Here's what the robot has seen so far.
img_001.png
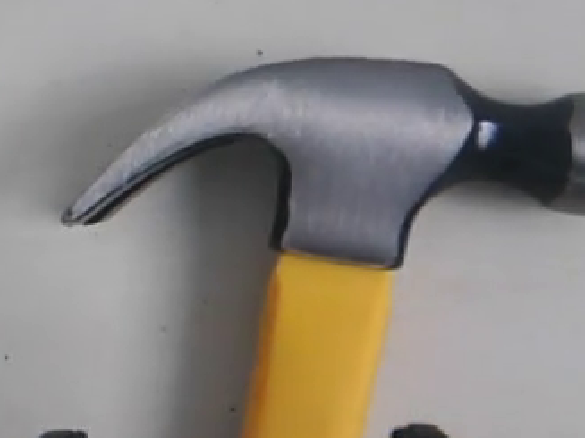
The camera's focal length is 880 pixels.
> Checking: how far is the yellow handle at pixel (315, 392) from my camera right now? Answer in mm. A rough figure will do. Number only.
174
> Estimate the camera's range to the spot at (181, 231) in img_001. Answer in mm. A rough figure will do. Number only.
195
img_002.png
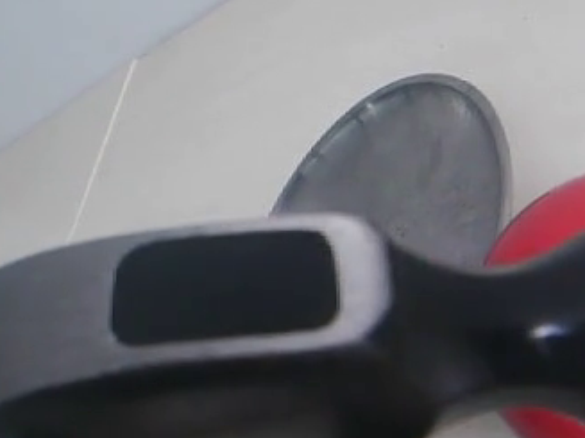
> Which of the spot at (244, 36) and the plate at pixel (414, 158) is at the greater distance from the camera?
spot at (244, 36)
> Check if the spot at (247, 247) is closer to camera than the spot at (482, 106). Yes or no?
Yes.
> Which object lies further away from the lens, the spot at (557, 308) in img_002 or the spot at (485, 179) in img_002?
spot at (485, 179) in img_002
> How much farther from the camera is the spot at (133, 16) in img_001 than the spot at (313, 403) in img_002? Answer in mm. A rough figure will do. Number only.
121
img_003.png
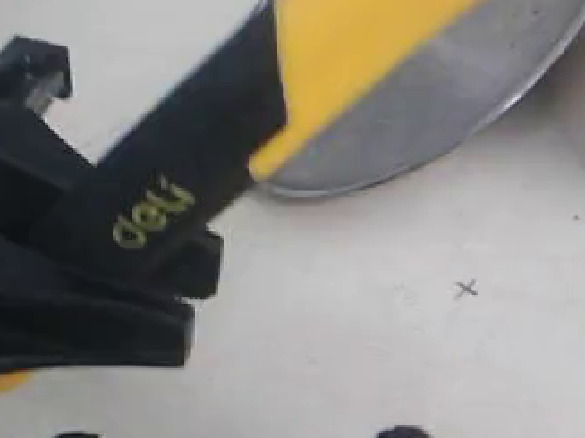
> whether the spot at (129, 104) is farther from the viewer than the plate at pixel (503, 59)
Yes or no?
Yes.
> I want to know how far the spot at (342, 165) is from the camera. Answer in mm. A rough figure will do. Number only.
381
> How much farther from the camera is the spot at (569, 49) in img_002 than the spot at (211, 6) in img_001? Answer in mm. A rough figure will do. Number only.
204
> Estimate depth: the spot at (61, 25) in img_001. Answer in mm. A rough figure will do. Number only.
195
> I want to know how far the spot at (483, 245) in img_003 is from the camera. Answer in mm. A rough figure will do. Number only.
320
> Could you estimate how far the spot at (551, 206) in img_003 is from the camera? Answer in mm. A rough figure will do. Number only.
310
